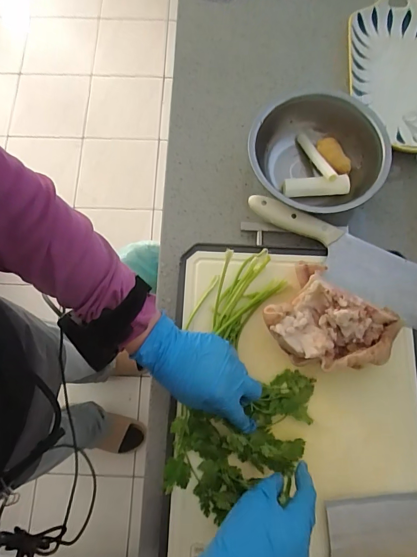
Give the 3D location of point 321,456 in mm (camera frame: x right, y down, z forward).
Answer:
(133, 210, 433)

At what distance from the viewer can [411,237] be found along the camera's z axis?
53.1 cm

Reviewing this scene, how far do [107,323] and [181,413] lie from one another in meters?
0.134

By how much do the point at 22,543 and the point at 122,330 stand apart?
13.14 inches

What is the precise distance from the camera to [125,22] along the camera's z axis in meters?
1.844

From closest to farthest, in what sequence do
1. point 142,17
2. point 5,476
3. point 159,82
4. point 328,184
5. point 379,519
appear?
point 5,476 → point 379,519 → point 328,184 → point 159,82 → point 142,17

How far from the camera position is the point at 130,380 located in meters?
1.218

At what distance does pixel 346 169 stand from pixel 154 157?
1.226 meters

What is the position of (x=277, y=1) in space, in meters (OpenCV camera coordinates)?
(0.122, -0.488, 0.647)

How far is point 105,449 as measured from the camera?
1137 mm

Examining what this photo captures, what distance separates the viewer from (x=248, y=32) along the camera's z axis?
2.152ft

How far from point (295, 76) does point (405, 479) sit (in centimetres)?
61.6

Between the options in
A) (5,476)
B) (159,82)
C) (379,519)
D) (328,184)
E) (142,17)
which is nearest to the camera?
(5,476)

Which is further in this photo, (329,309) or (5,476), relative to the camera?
(329,309)

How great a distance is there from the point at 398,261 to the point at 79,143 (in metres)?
1.465

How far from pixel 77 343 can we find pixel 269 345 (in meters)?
0.229

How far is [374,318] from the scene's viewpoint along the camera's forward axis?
0.414m

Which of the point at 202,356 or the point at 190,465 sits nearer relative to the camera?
the point at 202,356

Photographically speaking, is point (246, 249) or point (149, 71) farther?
point (149, 71)

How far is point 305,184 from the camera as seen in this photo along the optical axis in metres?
0.525

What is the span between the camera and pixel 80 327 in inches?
15.31

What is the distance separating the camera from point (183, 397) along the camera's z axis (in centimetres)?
38.9

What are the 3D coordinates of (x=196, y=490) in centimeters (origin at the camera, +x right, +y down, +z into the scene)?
(-1.4, 24.4, 42.2)
